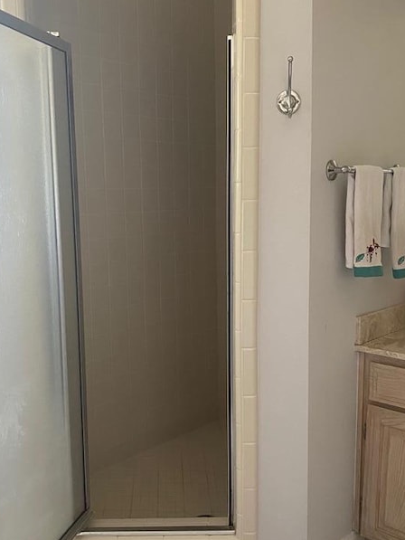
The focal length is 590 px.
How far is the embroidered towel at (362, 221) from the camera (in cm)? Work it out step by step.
Edge pixels: (365, 165), (362, 275)
True size ~ 37.4 cm
Size in the image = sqrt((365 - 362)**2 + (275 - 165)**2) = 110 px
Depth = focal length * true size / size in the image = 590 * 37.4 / 110 = 200.6 cm
